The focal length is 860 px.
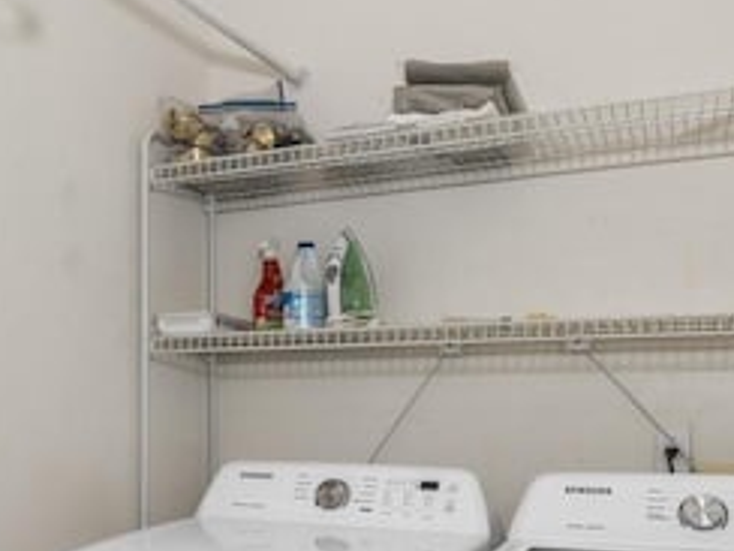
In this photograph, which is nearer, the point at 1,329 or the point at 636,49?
the point at 1,329

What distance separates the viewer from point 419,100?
76.7 inches

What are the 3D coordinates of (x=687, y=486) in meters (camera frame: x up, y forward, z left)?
(-0.39, 1.60, -0.57)

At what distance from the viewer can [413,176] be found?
2.22 m

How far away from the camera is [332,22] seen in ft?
7.86

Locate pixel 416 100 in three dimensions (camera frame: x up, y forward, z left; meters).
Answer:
(0.36, 1.95, -0.09)

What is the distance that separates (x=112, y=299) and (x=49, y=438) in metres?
0.38

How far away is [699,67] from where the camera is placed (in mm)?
2064

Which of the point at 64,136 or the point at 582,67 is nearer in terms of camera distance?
the point at 64,136

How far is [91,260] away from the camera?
188 centimetres

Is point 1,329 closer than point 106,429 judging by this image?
Yes

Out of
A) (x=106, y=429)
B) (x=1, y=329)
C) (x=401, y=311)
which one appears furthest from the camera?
(x=401, y=311)

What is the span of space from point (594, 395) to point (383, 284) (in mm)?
579

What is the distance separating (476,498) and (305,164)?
0.84 metres

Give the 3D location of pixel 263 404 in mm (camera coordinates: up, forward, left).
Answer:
(-355, 2293, 287)

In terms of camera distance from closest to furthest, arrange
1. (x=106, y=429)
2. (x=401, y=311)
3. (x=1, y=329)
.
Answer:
1. (x=1, y=329)
2. (x=106, y=429)
3. (x=401, y=311)

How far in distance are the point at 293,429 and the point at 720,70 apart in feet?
4.20

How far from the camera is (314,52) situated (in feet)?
7.89

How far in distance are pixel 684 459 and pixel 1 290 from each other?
4.85 ft

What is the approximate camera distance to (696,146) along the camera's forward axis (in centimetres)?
203

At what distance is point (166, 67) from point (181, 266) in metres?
0.50

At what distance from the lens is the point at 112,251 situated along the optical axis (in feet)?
6.43

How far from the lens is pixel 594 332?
1818 millimetres
